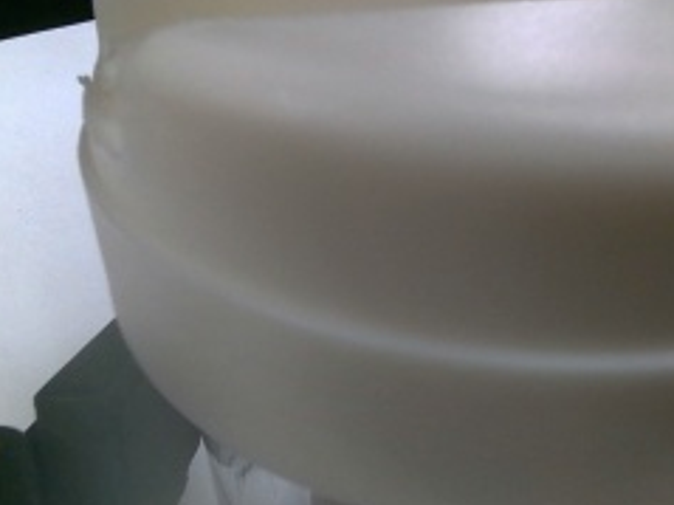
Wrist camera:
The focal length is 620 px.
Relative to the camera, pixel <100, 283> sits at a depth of 0.20 metres.
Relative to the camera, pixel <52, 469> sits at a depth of 0.07 metres.
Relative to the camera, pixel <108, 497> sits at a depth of 0.07 metres.
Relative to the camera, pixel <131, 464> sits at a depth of 0.07 metres.
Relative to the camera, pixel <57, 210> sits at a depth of 0.24 metres.
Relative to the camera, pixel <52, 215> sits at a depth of 0.24 metres.
